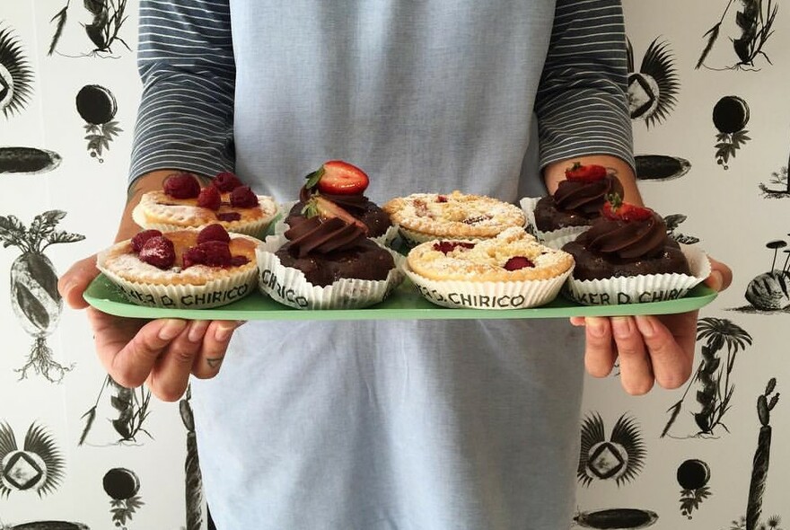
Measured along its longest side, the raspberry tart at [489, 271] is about 3.9 in.
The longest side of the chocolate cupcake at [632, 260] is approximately 3.5 in.
